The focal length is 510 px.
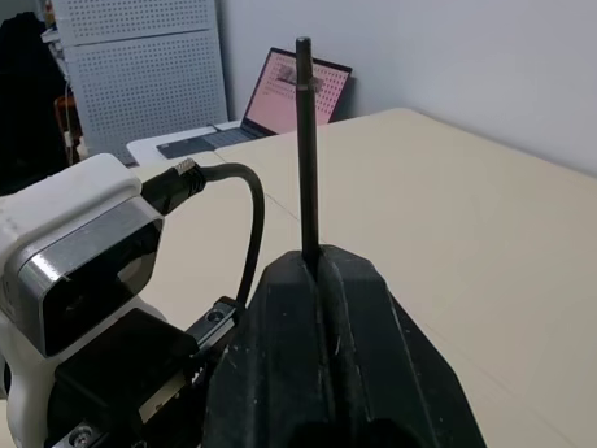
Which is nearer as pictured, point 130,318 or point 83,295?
point 83,295

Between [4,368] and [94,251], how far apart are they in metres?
0.11

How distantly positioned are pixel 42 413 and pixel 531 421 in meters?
0.30

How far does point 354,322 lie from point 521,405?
327 mm

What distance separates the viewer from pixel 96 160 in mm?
138

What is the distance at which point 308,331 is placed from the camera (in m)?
0.07

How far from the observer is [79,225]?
0.419ft

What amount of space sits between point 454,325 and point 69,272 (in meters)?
0.35

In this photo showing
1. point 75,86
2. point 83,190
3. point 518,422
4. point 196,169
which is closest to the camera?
point 83,190

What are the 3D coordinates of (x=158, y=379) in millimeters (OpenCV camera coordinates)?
(-42, 47, 153)

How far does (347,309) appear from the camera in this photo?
0.07m

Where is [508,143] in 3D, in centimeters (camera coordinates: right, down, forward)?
(29.8, -11.5, 75.4)

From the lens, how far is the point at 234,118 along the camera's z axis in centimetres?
146.3

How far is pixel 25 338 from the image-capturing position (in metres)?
0.14

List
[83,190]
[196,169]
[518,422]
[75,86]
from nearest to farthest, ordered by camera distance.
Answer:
[83,190] < [196,169] < [518,422] < [75,86]

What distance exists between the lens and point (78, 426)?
5.88 inches

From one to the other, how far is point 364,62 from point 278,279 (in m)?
0.92

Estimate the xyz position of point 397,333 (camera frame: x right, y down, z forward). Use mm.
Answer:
(13, 15, 70)

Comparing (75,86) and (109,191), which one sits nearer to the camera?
(109,191)

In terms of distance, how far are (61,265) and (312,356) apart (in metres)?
0.08

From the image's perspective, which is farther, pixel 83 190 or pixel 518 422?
pixel 518 422

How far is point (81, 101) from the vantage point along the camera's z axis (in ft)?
4.17

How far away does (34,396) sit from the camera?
0.504 ft
